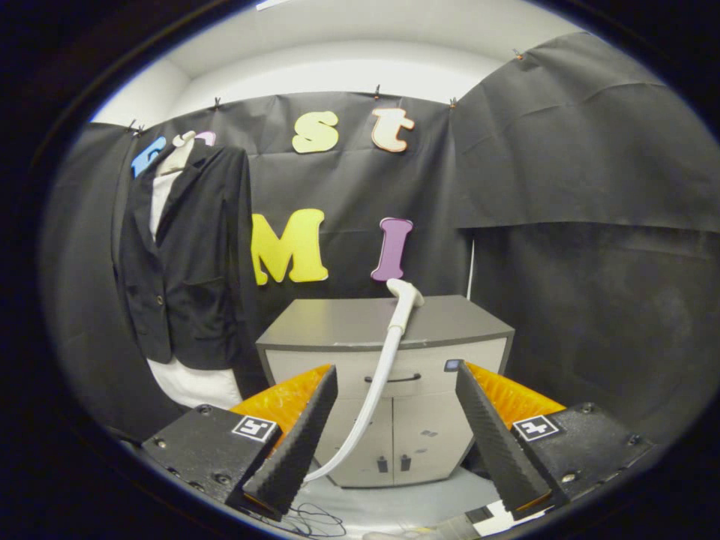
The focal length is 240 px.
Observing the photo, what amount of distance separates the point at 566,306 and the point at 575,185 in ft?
1.13

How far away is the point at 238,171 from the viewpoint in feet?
1.61

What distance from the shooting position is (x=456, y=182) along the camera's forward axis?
0.88m

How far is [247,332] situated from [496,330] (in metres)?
0.56

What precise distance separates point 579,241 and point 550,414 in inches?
22.07

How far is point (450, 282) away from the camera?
3.154 feet

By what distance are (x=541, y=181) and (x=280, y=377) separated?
814mm

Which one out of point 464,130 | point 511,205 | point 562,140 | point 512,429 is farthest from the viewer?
point 464,130

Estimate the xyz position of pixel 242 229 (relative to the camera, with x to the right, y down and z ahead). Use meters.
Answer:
(-0.284, -0.110, 0.521)

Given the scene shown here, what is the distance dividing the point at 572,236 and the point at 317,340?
0.64 m

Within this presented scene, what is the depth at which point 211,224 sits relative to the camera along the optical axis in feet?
1.54

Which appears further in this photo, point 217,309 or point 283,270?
point 283,270

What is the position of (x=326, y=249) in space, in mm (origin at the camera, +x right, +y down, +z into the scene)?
(-134, -93, 950)

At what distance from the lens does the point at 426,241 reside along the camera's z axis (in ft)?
3.23

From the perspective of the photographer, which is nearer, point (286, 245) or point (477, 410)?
point (477, 410)

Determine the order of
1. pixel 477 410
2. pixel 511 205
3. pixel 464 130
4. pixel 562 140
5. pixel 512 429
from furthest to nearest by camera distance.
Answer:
pixel 464 130 → pixel 511 205 → pixel 562 140 → pixel 477 410 → pixel 512 429

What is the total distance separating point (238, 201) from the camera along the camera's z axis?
504 millimetres

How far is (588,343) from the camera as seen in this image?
34.3 centimetres

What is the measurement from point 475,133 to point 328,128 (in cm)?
59.9

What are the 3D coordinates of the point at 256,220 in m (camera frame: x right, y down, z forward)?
(-0.417, -0.222, 0.874)

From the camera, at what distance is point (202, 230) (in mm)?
462

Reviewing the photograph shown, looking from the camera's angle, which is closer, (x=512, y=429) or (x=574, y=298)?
(x=512, y=429)

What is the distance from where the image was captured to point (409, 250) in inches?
39.66
